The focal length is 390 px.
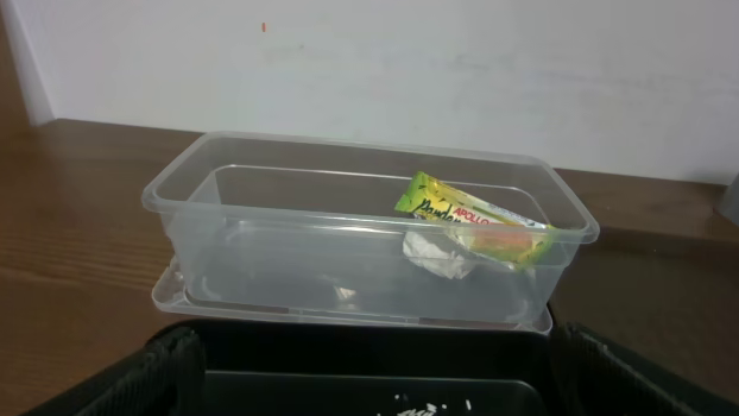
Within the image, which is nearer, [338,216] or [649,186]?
[338,216]

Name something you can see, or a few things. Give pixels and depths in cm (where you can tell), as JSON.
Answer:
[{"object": "crumpled white napkin", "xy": [440, 253], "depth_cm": 26.8}, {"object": "wrapper", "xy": [472, 214]}]

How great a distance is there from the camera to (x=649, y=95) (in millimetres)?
537

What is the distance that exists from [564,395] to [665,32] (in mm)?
599

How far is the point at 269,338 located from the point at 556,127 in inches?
19.94

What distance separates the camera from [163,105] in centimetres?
60.1

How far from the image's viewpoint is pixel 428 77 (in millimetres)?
543

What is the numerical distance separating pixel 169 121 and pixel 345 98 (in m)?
0.29

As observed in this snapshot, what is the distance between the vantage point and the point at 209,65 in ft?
1.85

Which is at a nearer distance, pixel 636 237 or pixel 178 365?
pixel 178 365

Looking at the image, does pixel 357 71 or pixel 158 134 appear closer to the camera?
pixel 357 71

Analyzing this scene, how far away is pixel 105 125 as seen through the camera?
2.046 feet

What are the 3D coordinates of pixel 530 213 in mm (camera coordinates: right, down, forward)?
(149, 5, 355)

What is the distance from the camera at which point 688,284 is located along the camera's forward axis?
377 mm

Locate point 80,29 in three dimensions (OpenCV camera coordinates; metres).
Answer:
(-0.417, -0.258, 0.555)

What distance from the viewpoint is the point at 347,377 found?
0.870ft

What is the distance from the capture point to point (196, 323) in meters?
0.25
